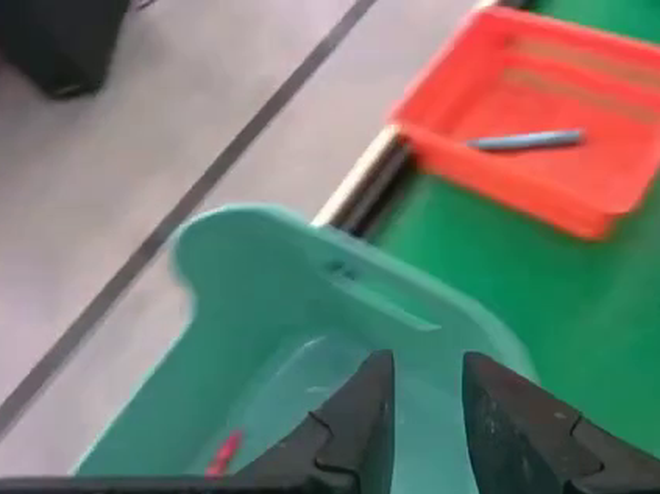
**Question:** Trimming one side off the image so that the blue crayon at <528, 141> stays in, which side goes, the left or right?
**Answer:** left

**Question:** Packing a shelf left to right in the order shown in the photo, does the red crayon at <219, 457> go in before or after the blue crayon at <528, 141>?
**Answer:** before

